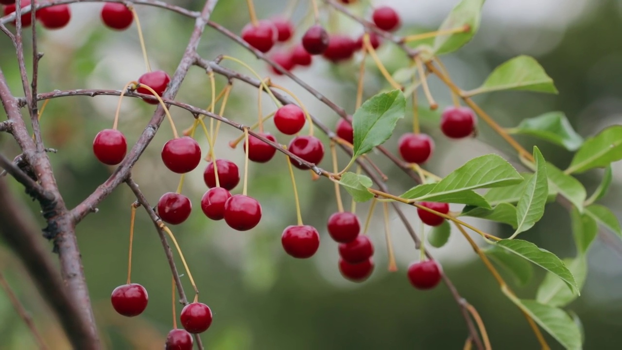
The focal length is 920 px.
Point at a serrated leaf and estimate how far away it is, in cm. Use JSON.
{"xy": [517, 77], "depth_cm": 57.1}
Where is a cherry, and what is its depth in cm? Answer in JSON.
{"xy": [242, 212], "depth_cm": 40.7}
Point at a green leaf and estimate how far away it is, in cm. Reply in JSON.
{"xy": [533, 197], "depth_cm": 41.5}
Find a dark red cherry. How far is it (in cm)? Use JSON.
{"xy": [129, 299], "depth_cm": 41.7}
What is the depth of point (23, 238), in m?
0.271
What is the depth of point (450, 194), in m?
0.418
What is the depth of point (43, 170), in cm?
34.1
